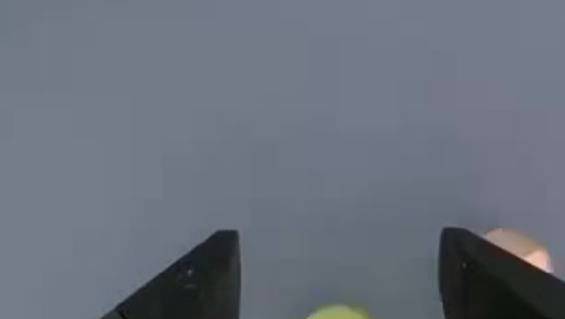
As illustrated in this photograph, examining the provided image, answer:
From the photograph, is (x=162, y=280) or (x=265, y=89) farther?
(x=265, y=89)

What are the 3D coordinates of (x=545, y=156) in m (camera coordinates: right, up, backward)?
(0.085, 0.001, -0.193)

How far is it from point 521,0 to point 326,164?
0.080 meters

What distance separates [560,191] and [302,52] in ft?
0.312

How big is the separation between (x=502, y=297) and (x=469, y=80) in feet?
0.397

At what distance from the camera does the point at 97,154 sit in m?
0.182

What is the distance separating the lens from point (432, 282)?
0.194 metres

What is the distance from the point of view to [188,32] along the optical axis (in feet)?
0.593

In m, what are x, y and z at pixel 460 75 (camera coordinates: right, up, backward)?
(0.056, 0.027, -0.188)

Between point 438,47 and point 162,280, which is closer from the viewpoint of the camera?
point 162,280

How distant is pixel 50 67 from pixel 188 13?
0.044 metres

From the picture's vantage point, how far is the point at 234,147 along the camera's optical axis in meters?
0.185

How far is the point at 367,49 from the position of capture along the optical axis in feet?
0.608

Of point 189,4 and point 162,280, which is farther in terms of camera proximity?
point 189,4

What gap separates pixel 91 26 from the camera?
0.585 ft

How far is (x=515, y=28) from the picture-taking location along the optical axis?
0.188 meters

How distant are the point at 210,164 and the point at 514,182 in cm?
9.7

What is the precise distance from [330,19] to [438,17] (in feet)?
0.111

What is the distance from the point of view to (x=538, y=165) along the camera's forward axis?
0.193 metres

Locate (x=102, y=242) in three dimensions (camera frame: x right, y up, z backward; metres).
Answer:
(-0.055, -0.025, -0.185)

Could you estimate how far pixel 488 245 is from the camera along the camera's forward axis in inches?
3.65
